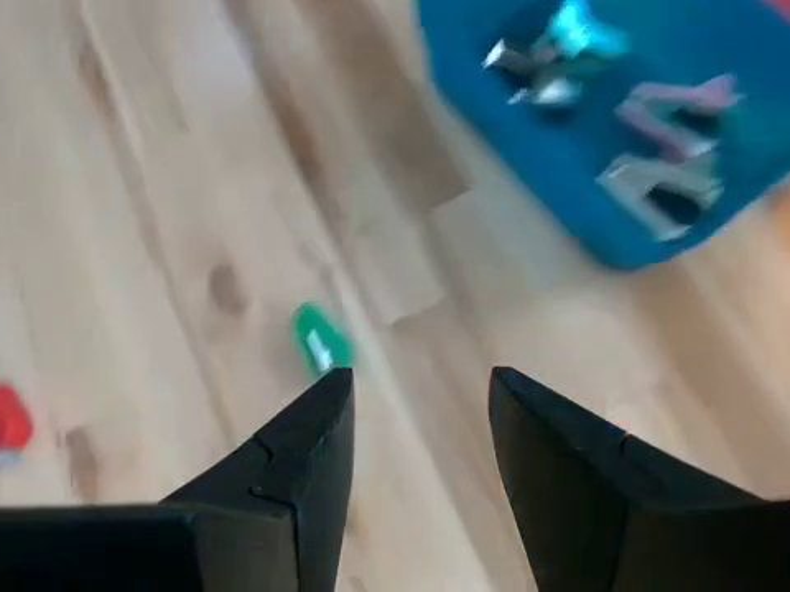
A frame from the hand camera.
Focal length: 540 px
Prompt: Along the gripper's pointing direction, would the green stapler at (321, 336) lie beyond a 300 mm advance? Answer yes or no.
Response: No

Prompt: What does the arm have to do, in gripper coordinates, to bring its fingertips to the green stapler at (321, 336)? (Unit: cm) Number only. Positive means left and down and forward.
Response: (4.0, 6.0, 15.6)

